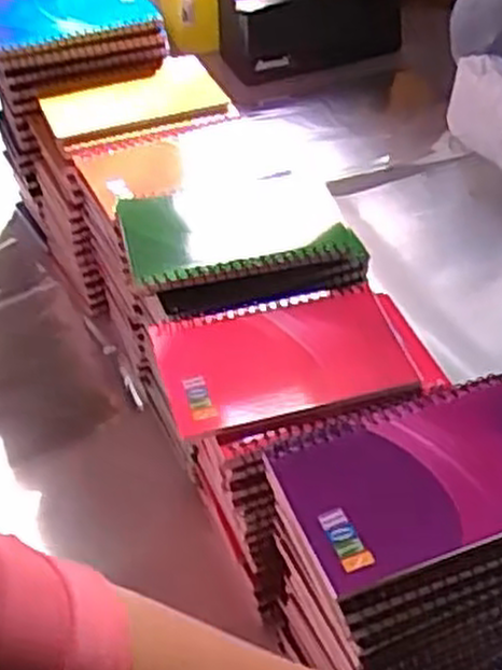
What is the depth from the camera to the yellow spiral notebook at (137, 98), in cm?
64.9
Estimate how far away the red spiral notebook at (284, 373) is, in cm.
47.7
